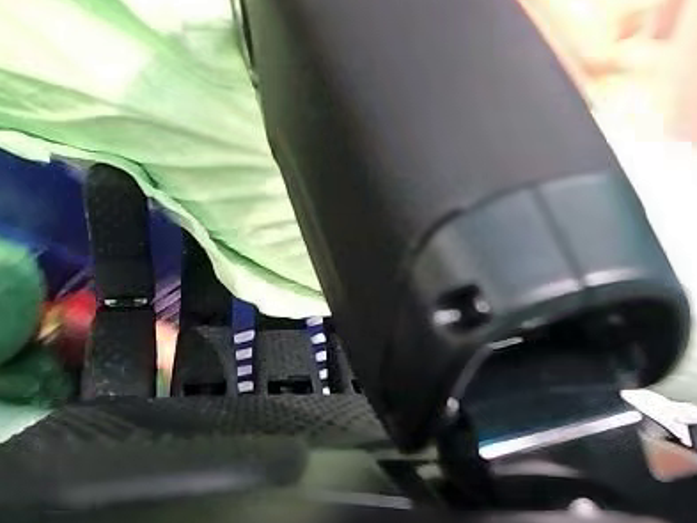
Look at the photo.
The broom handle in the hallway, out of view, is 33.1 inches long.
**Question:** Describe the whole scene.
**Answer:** A large dark grey and black object with a rounded, open end fills the middle and right of this close-up view. Behind it on the left are crumpled pale green material, upright black straps and a dark mesh-like surface. Blurry patches of green, blue, red and yellow show at the left edge, and the upper right is very bright.

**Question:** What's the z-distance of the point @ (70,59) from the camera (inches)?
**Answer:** 4.6 inches

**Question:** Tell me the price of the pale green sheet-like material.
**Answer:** The photo can't show its price.

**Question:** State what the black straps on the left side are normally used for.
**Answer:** Fastening or holding things in place.

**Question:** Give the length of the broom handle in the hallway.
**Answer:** 33.1 inches

